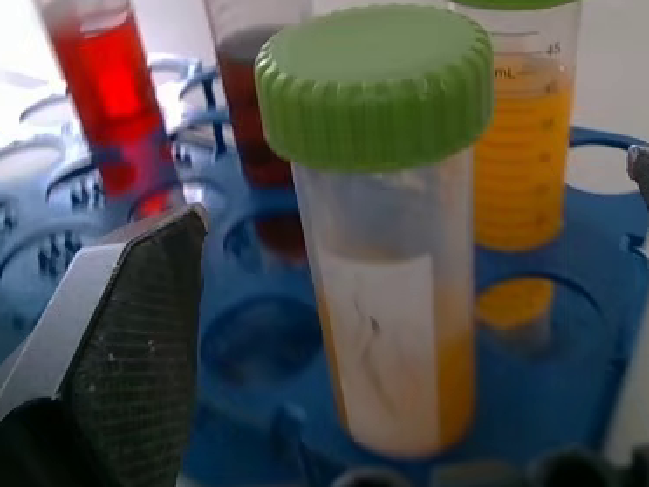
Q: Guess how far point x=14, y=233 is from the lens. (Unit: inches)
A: I'd say 7.9in.
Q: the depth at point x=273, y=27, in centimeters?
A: 17.3cm from the camera.
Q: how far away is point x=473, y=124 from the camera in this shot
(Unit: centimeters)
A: It's about 9.4cm away.
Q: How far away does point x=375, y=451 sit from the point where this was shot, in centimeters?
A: Around 13.6cm.
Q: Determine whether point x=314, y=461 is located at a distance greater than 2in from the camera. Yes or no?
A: Yes
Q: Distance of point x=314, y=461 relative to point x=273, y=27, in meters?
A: My estimate is 0.105m.
